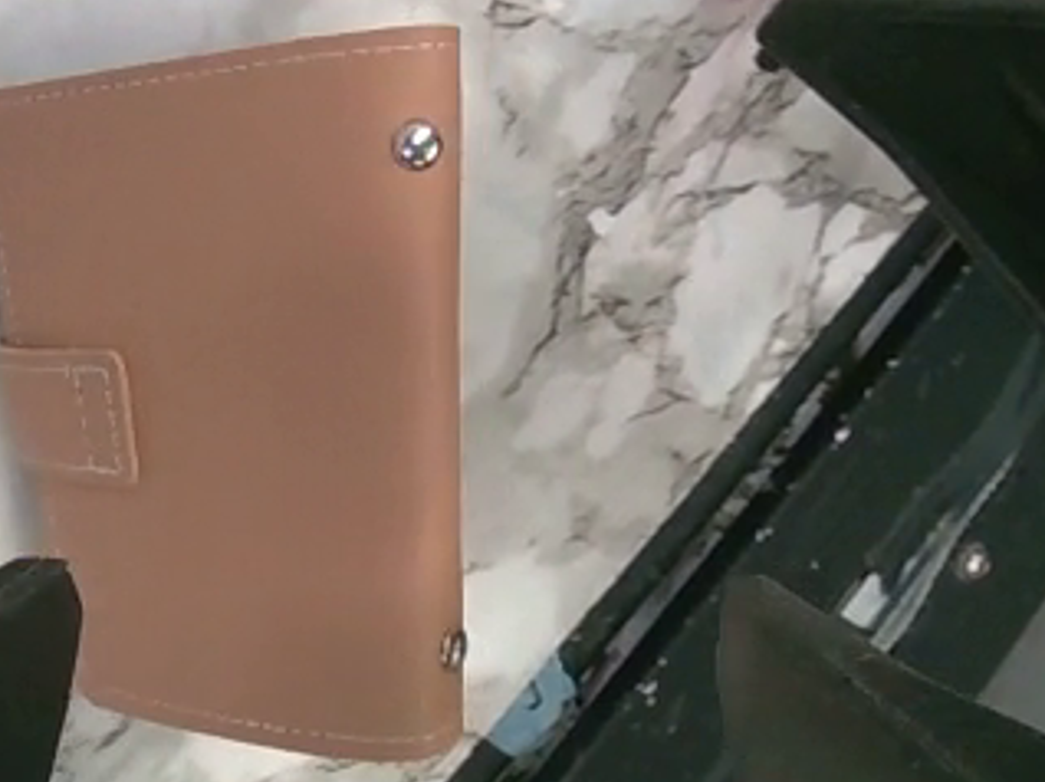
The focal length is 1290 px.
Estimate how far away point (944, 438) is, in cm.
37.6
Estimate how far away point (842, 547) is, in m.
0.363
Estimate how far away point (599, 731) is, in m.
0.330
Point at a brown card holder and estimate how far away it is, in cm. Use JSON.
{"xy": [221, 231], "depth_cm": 18.3}
